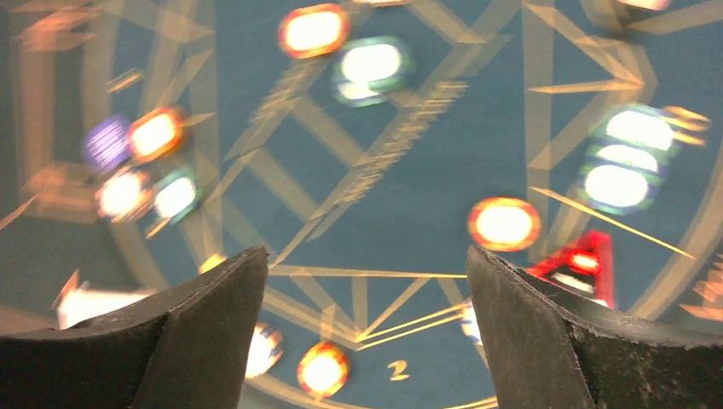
the purple chip left-right relation to gripper: left
the purple chip depth from viewpoint (inches): 15
